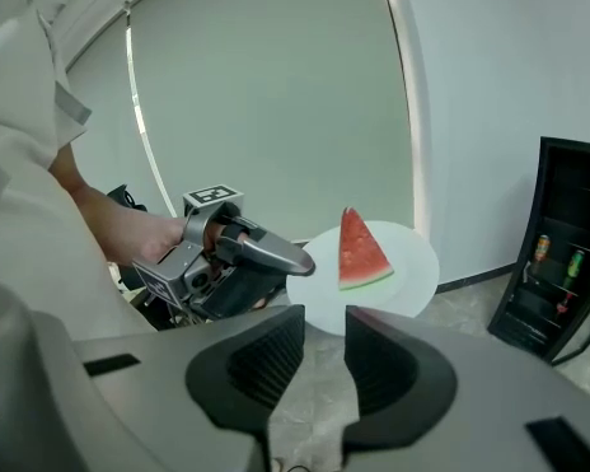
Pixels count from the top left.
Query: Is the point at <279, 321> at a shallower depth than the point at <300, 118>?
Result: Yes
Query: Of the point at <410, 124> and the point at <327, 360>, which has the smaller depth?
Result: point at <410, 124>
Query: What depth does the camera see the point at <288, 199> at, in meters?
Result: 1.118
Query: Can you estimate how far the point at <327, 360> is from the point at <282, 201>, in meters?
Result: 0.971
